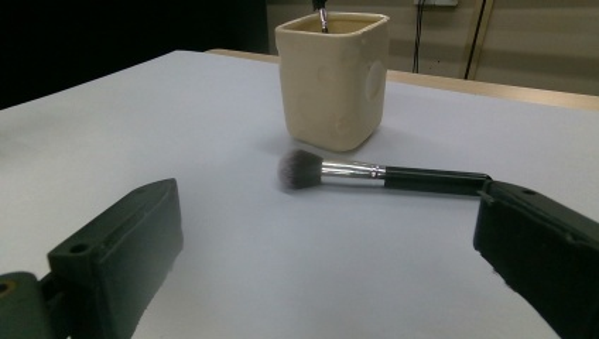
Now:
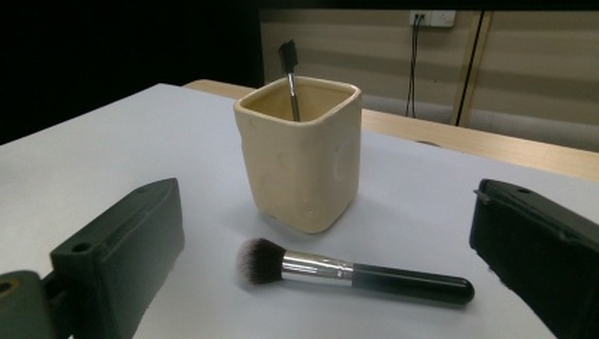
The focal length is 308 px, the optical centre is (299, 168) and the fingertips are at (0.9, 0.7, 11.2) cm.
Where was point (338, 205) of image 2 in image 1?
[367, 127]
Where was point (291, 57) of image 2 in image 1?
out of view
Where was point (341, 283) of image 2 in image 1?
[375, 183]
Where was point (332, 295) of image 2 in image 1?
[368, 194]
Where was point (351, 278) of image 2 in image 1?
[384, 179]
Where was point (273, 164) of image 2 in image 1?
[311, 80]
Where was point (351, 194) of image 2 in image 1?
[377, 120]
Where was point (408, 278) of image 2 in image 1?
[436, 175]
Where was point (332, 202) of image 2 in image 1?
[363, 121]
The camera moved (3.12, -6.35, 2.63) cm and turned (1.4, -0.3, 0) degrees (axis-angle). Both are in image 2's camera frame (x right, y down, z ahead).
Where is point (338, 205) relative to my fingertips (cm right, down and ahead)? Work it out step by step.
In image 1: (367, 127)
Lens distortion: small
With the camera's turn undone = (367, 127) rotated by (-1.4, 0.3, 0) degrees = (368, 135)
Disparity in y = 135 - 205 = -70 px
Pixels from centre = 135 - 168 = -33 px
Depth = (focal length * move down - pixels from centre * move ahead) / disparity = (308 * (-6.35) - (-33) * 2.63) / (-70) = (-1955.8 - (-86.79)) / (-70) = -1869.01 / (-70) = 26.7 cm
Right of the camera = (x - centre x) * depth / focal length = (338 - 299) * 26.7 / 308 = 3.4 cm
Down from the camera = (y - centre y) * depth / focal length = (205 - 168) * 26.7 / 308 = 3.2 cm
Offset = (right, down, depth) - fingertips = (3.4, 3.2, 26.7) - (0.9, 0.7, 11.2) = (2.5, 2.5, 15.5) cm
Between the fingers? no
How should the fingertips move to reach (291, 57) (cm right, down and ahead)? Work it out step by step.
In image 1: out of view, so can't triangulate
Depth by eye ≈ 27.1 cm
Right of the camera ≈ -0.6 cm
Down from the camera ≈ -9.9 cm
Offset = (right, down, depth) - fingertips = (-0.6, -9.9, 27.1) - (0.9, 0.7, 11.2) = (-1.5, -10.6, 15.9) cm
Between the fingers? no
